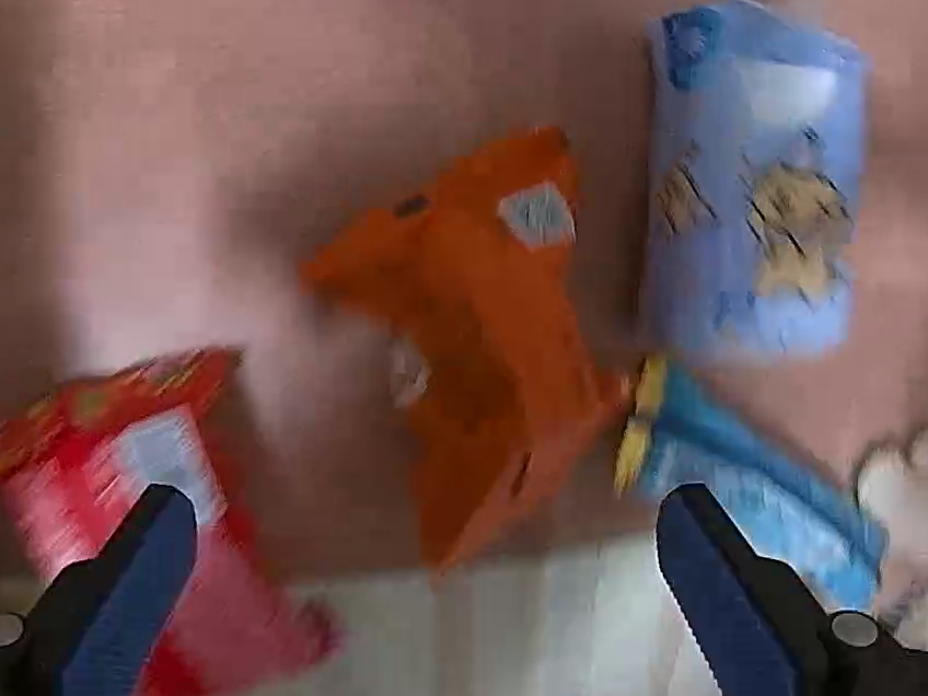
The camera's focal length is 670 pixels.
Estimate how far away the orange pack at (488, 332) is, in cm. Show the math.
True size ≈ 7.8 cm
Opposite edges: (426, 189), (556, 489)
Size in the image = √((556 − 426)² + (489 − 189)²) = 327 px
Distance = focal length × true size ÷ size in the image = 670 × 7.8 ÷ 327 = 16.0 cm
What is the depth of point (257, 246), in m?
0.17
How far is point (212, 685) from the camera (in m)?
0.17
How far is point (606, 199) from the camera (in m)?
0.18
